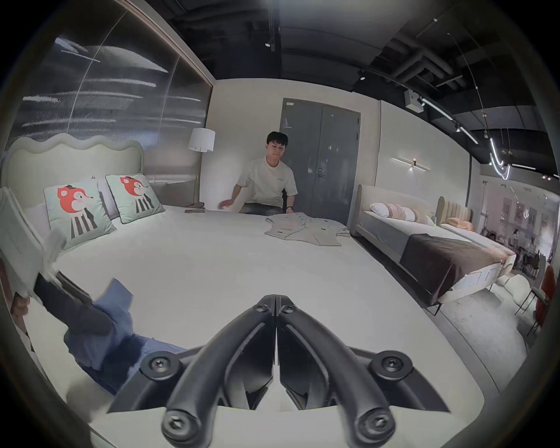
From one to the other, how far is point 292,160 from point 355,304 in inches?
102.64

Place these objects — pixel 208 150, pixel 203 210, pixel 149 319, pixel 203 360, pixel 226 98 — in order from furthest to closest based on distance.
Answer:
1. pixel 226 98
2. pixel 208 150
3. pixel 203 210
4. pixel 149 319
5. pixel 203 360

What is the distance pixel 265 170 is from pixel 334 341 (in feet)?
5.296

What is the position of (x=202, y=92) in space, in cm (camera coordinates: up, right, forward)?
(229.8, -133.9, 206.2)

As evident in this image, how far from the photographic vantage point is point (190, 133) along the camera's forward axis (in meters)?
2.103

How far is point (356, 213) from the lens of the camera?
9.050ft

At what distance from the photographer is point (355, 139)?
2.534m

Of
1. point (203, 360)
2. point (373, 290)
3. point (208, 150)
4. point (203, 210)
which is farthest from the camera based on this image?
point (208, 150)

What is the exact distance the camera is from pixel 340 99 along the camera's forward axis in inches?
91.82

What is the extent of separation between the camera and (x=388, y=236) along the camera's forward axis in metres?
1.774

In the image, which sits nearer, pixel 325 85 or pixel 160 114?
pixel 160 114

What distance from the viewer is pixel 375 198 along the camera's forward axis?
8.422 ft

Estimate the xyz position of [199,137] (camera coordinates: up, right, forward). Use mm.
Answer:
(1167, -1079, 1842)

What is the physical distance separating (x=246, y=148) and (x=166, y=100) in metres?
1.518

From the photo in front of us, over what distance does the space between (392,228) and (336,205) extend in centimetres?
125.8

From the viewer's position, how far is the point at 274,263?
0.598 metres

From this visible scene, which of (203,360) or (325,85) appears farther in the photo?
(325,85)

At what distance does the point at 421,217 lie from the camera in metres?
2.280

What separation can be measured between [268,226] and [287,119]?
2.312 m

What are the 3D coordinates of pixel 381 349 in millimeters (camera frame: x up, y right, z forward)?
(-272, 222, 247)

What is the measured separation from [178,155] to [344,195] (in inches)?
109.89

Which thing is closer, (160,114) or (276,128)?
(160,114)

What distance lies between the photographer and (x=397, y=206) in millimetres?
2347
